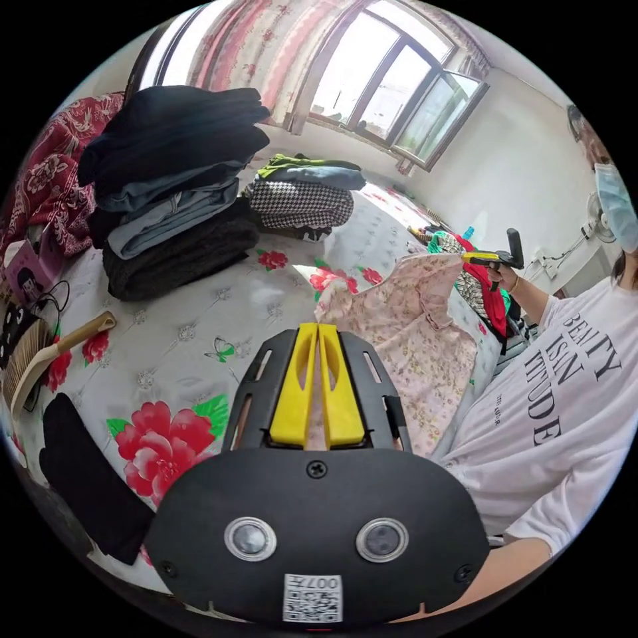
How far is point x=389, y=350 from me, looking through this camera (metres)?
0.425
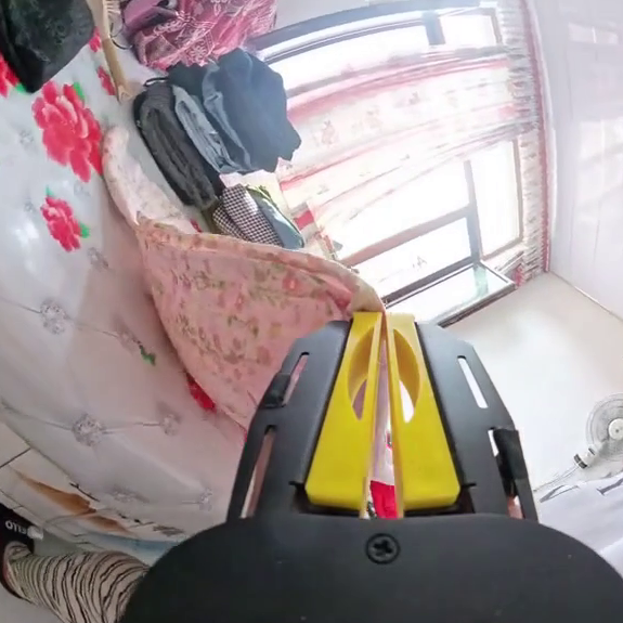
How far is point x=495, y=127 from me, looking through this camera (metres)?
1.845
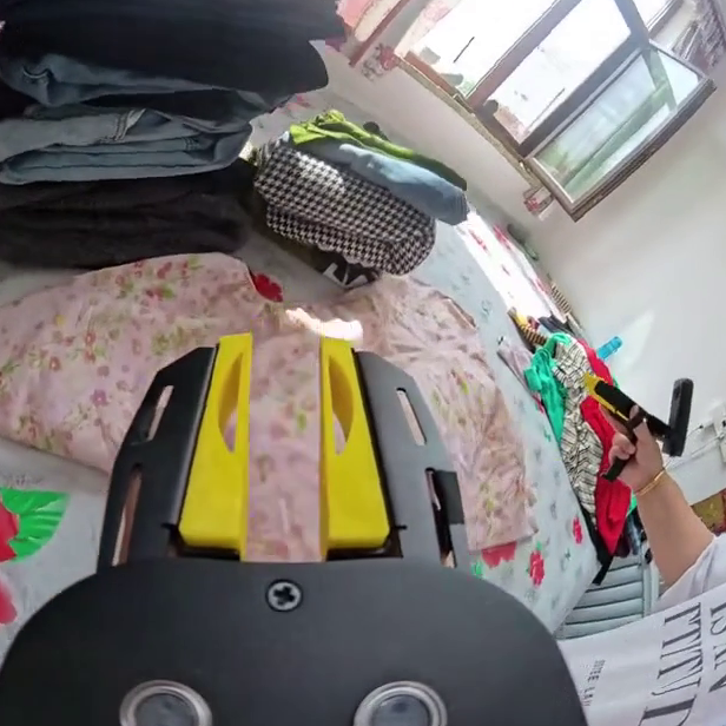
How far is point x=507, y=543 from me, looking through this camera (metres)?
0.519
